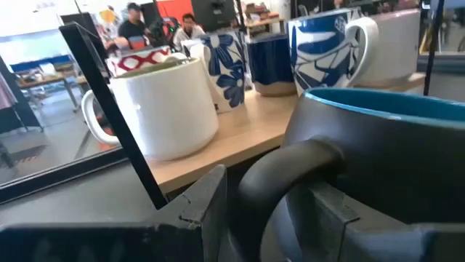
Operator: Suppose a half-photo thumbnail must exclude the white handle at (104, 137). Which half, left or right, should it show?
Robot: right
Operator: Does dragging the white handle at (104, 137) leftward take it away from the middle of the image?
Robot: yes
